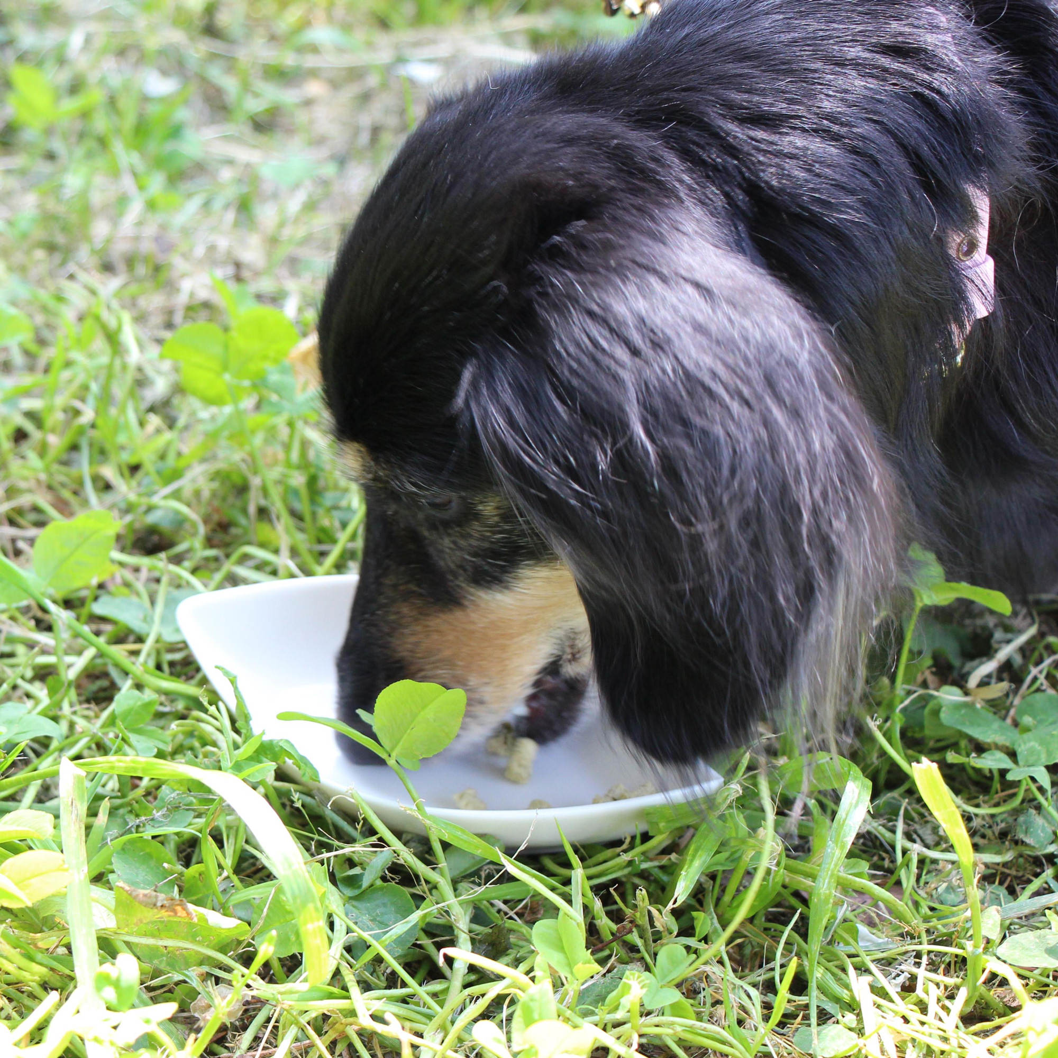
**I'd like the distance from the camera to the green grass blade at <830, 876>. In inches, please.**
roughly 16.9 in

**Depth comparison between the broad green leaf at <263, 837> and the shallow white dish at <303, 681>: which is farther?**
the shallow white dish

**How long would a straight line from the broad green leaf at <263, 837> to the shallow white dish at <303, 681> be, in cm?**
roughly 13.4 cm

